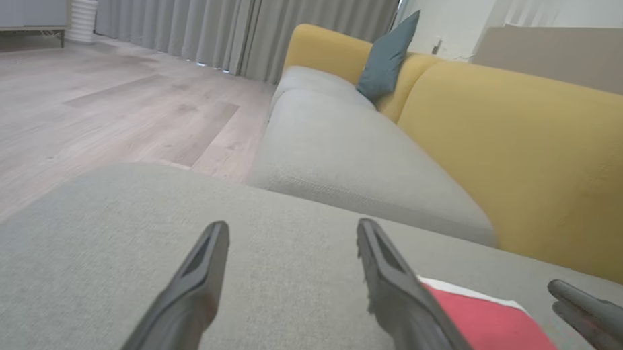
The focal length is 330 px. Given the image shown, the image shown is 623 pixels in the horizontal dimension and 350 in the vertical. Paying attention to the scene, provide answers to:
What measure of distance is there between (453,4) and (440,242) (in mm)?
2259

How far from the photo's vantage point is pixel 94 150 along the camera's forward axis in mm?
1202

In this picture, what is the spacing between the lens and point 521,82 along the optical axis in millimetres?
984

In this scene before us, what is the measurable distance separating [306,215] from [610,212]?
2.063 ft

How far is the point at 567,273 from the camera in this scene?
0.552m

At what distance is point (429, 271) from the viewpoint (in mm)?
399

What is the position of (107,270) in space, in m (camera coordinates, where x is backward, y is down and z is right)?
(-0.264, 0.082, -0.175)

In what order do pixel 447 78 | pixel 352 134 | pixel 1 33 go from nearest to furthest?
1. pixel 352 134
2. pixel 447 78
3. pixel 1 33

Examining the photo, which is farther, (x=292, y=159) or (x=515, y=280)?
(x=292, y=159)

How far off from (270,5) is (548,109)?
3.286 meters

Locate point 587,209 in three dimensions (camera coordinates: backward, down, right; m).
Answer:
(-0.664, 0.070, 0.546)

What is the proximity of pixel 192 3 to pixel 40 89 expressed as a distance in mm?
2263

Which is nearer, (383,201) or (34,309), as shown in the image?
(34,309)

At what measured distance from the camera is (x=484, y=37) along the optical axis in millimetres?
1809

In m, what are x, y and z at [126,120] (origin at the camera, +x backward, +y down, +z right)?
(-1.546, -0.264, -0.891)

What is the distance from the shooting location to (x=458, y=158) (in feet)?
3.538

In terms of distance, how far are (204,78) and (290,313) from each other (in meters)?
2.995

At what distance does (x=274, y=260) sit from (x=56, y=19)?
2999 millimetres

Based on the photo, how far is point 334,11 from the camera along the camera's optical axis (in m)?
3.566

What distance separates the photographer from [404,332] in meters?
0.071

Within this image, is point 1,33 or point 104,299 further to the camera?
point 1,33

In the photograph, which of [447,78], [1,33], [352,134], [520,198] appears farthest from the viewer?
[1,33]

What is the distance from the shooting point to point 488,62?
5.598ft
